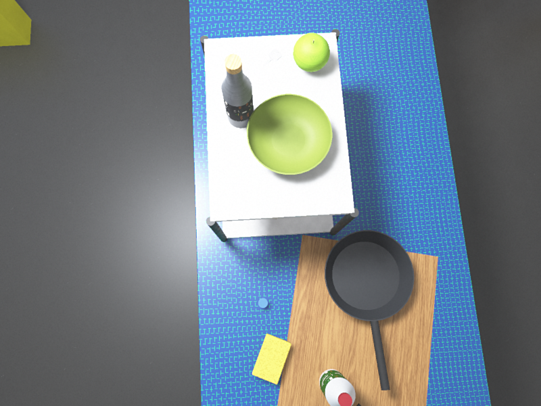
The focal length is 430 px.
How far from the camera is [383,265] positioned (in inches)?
47.00

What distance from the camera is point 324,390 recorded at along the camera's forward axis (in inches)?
40.64

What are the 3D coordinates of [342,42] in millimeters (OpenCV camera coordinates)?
(224, -500, 1339)

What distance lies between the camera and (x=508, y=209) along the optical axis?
1927mm

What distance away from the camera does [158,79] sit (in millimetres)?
2038

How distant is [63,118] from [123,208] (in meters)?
0.523

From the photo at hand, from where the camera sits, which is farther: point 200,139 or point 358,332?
point 200,139

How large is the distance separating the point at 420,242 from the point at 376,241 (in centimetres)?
12.8

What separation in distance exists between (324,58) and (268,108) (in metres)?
0.162

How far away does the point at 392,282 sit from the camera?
1.185m

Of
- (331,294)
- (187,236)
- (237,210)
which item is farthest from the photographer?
(187,236)

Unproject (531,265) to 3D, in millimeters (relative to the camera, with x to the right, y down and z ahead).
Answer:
(1136, 273, 1876)

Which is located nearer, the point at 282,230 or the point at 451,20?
the point at 282,230

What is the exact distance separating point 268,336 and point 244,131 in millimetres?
537

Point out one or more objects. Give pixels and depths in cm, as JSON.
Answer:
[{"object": "bowl", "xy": [289, 134], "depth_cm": 95.4}, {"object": "bottle", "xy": [237, 93], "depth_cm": 80.6}, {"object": "pan", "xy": [370, 282], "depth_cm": 118.4}, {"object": "sponge", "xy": [271, 358], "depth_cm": 111.4}]

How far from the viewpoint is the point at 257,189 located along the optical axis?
3.056 ft

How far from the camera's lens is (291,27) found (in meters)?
1.348

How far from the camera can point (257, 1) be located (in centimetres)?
136.6
